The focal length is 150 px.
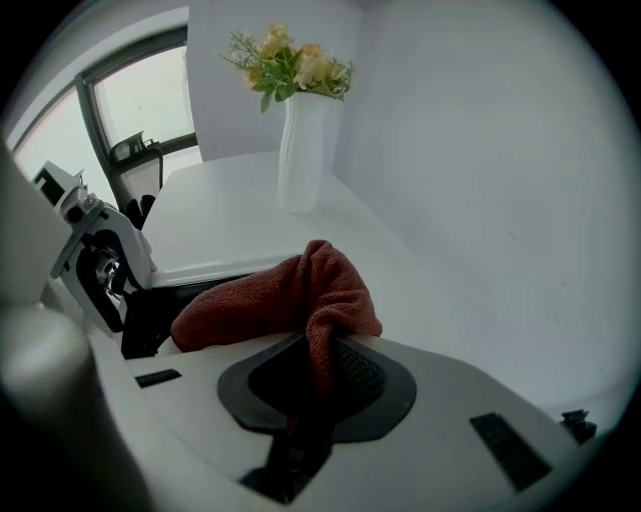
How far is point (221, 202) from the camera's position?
341mm

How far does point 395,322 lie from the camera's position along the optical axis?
0.713 feet

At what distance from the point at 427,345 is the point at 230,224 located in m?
0.44

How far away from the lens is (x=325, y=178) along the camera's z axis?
0.49 meters

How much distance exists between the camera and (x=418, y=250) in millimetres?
704

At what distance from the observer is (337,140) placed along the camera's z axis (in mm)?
1073

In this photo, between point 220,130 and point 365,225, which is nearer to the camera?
point 365,225

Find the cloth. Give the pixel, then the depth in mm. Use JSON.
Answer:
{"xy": [290, 295], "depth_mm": 114}

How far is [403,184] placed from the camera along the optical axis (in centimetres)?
69.4

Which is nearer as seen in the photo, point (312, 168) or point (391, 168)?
point (312, 168)

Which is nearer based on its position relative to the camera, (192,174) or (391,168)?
(192,174)

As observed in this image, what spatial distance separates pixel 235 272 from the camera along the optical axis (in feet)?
0.47

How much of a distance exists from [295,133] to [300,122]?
2.1cm

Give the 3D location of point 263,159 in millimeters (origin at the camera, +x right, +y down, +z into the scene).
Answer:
(-234, -402, 546)

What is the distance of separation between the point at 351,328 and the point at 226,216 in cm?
34.9

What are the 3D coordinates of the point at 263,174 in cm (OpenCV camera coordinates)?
(-18.8, -27.3, 45.4)

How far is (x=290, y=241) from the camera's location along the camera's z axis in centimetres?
28.9

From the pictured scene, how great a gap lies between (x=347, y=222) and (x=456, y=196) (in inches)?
21.40
